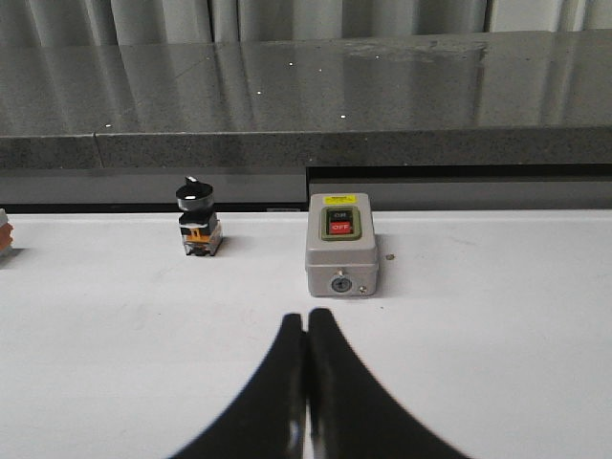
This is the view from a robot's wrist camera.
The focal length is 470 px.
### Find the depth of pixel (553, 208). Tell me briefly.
The distance from the camera to pixel (553, 208) is 51 cm.

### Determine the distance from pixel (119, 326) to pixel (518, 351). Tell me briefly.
The straight-line distance between pixel (119, 326) and pixel (518, 351) is 30 cm.

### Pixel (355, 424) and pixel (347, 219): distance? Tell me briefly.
The estimated distance from pixel (347, 219) to pixel (355, 424) is 34 cm.

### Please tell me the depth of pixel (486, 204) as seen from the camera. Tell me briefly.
Pixel (486, 204) sits 51 cm from the camera.

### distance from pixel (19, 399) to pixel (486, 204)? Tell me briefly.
Pixel (19, 399) and pixel (486, 204) sit about 46 cm from each other.

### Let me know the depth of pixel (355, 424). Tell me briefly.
The estimated depth of pixel (355, 424) from the camera is 7 cm.

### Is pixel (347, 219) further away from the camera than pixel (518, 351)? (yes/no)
Yes

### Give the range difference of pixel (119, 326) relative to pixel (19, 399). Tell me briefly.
The distance from the camera to pixel (119, 326) exceeds that to pixel (19, 399) by 6 cm.

